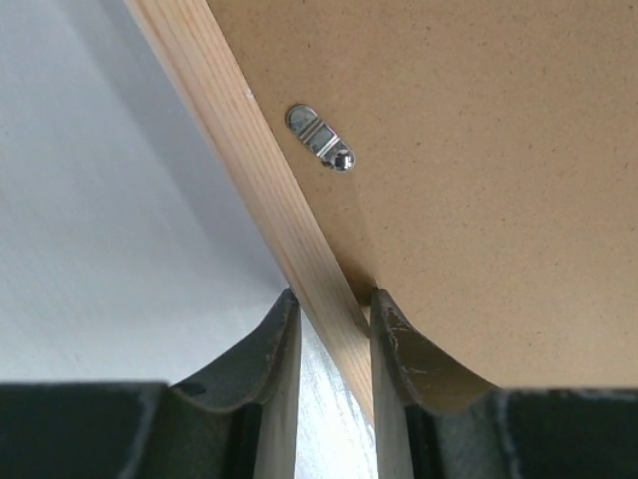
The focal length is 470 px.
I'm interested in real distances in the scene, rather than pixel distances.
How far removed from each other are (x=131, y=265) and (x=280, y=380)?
7.3cm

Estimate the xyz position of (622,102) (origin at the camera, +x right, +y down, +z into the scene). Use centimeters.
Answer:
(9.5, -4.3, 13.9)

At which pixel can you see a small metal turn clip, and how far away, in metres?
[320,139], 0.133 metres

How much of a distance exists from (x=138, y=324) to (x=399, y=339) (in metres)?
0.088

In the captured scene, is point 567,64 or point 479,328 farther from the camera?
point 479,328

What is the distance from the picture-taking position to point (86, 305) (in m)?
0.143

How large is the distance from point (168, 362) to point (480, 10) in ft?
0.461

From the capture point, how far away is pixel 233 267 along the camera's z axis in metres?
0.145

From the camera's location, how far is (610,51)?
13.2 cm

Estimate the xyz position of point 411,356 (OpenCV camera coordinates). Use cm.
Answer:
(1.8, 2.2, 8.8)

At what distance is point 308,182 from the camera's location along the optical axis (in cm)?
13.8

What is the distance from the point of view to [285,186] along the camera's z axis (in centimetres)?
13.5

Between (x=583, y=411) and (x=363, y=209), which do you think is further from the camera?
(x=363, y=209)

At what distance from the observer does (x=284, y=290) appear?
14.2 cm

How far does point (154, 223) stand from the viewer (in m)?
0.134

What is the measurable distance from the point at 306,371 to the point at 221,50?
0.106 m

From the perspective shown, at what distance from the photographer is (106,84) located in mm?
121

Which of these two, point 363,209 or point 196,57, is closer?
point 196,57
